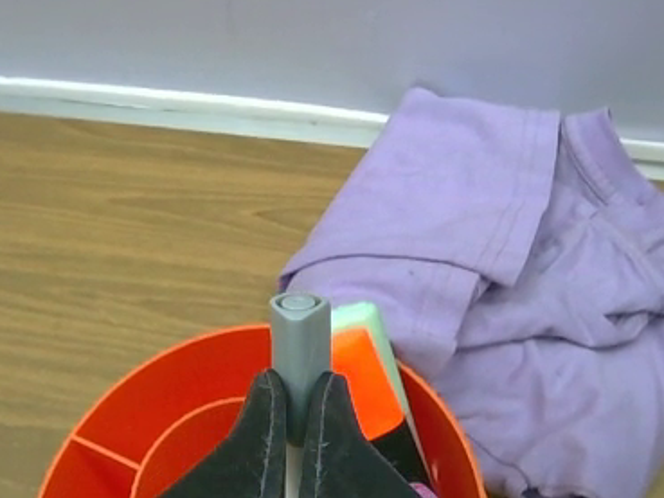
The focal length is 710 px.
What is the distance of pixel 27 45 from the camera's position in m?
0.527

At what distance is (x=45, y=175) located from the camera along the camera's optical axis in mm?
474

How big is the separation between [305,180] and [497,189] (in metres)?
0.124

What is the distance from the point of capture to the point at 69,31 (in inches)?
19.93

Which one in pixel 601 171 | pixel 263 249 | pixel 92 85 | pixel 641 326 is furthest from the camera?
pixel 92 85

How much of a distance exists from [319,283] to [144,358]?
0.110 m

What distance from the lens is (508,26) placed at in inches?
16.52

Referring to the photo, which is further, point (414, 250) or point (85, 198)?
point (85, 198)

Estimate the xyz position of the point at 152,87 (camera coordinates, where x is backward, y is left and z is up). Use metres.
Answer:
(-0.527, 0.132, 0.118)

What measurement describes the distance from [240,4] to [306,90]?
0.235ft

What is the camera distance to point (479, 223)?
358 millimetres

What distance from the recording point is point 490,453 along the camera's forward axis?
30.2 centimetres

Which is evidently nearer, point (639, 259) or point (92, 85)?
point (639, 259)

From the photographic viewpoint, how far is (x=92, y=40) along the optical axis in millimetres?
508

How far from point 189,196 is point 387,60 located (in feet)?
0.501

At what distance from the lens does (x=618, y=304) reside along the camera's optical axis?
33.4 cm

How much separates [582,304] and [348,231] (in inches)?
4.77

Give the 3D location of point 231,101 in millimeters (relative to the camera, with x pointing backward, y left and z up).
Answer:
(-508, 71, 104)

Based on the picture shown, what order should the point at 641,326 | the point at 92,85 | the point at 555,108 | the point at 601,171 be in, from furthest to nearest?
the point at 92,85 → the point at 555,108 → the point at 601,171 → the point at 641,326

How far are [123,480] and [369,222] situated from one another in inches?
7.32

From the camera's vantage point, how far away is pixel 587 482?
27.0 centimetres

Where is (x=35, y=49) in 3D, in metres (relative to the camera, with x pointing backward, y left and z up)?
(-0.528, 0.218, 0.146)
